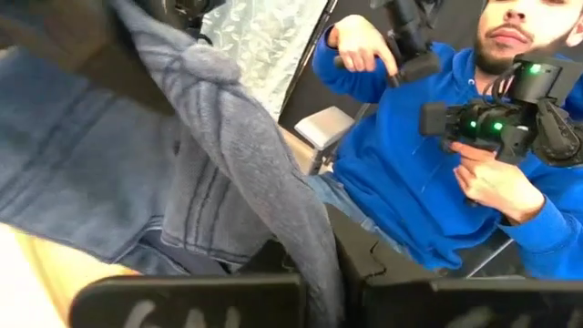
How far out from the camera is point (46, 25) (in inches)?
3.82

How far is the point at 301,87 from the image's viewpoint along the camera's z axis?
2157 mm

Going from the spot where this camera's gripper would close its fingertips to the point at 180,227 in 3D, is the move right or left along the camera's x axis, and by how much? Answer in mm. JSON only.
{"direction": "left", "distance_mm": 60}

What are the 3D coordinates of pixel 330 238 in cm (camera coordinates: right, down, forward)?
(1.0, 1.9, 7.8)

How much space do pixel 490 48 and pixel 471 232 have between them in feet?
1.312

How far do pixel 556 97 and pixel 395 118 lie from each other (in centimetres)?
32.7

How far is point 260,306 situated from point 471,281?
2.6 centimetres

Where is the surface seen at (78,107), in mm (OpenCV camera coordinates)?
(-100, -28, 136)

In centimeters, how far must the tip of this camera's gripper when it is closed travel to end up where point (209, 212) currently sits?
5.0

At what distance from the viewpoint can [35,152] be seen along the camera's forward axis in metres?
0.135

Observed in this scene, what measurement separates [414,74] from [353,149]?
27.3 cm

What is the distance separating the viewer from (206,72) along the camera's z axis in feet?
0.275

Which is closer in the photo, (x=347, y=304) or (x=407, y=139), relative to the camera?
(x=347, y=304)

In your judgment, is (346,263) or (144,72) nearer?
(346,263)

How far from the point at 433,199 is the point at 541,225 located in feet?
0.639

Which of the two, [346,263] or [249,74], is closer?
[346,263]

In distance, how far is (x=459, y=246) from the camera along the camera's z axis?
0.670 m

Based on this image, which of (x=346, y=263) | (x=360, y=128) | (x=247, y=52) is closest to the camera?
(x=346, y=263)

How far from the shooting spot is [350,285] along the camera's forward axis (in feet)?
0.223

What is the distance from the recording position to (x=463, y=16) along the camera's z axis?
1068 mm

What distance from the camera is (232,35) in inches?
90.38

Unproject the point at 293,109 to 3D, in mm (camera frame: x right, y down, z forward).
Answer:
(2, -426, 2232)

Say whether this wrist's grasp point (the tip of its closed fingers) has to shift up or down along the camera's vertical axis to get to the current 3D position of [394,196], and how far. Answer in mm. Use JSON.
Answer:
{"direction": "down", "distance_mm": 50}

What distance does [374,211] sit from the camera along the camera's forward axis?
2.211 ft

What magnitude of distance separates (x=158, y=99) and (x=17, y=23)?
1.84 inches

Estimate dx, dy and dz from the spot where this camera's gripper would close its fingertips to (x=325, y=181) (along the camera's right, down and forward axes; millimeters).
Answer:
(72, 21, 649)

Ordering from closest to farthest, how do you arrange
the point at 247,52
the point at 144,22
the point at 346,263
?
1. the point at 346,263
2. the point at 144,22
3. the point at 247,52
